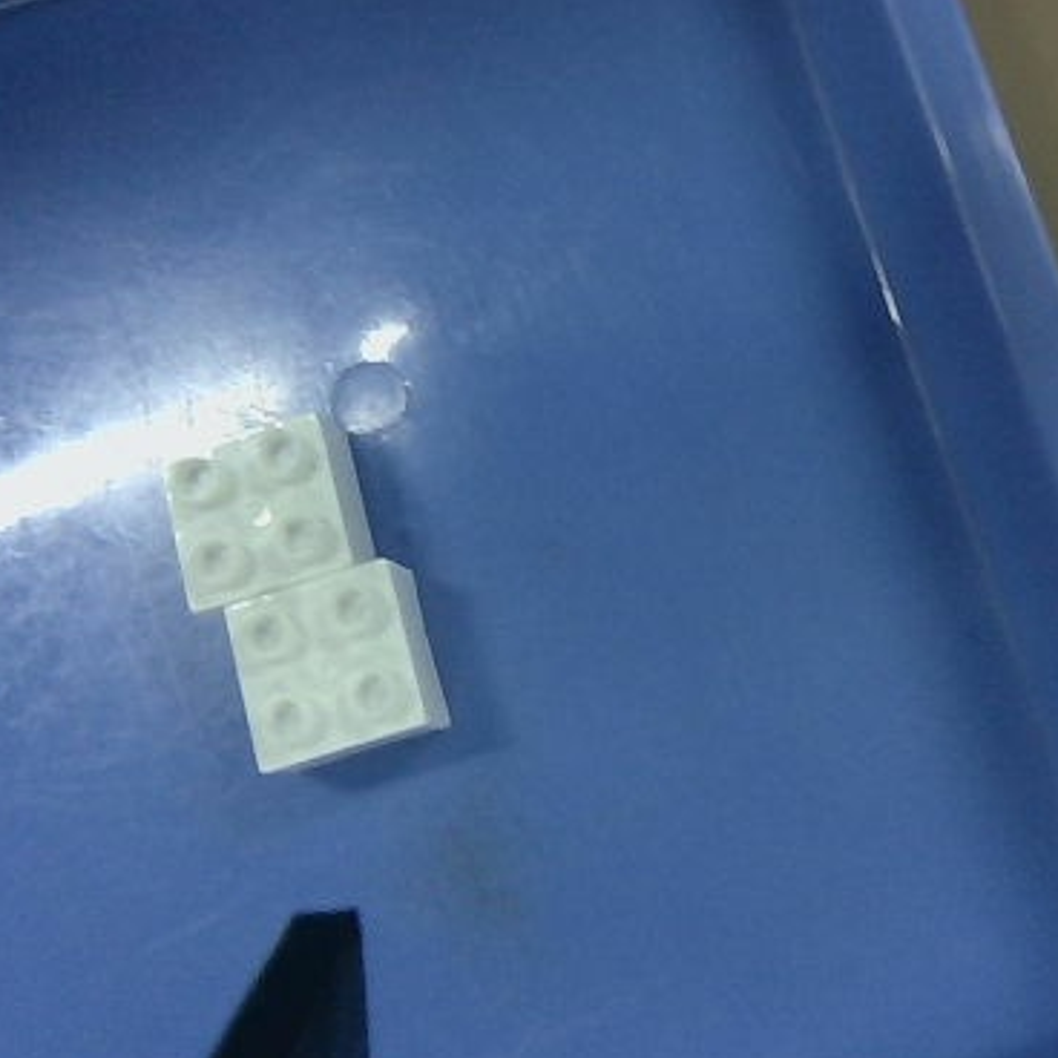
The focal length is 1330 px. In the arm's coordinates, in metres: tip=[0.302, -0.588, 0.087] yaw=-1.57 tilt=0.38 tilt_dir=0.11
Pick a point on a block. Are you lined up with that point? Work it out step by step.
Block: pixel (334, 668)
Spot straight below the gripper: (756, 906)
Gap right in the picture ~ -0.076 m
Gap up in the picture ~ 0.043 m
Picture right, in the arm's axes = (cos(yaw), sin(yaw)) = (cos(-1.57), sin(-1.57)) = (0.001, -1.000)
Picture up, in the arm's axes = (-sin(yaw), cos(yaw)) = (1.000, 0.001)
Move = gap right * picture right + gap up * picture up = -0.076 * (0.001, -1.000) + 0.043 * (1.000, 0.001) = (0.043, 0.076) m
Target = tip + move = (0.302, -0.588) + (0.043, 0.076) = (0.345, -0.512) m
Distance to move = sqrt(0.043**2 + 0.076**2) = 0.087 m
Lined up (within 0.02 m)? 0.087 >= 0.02, so no
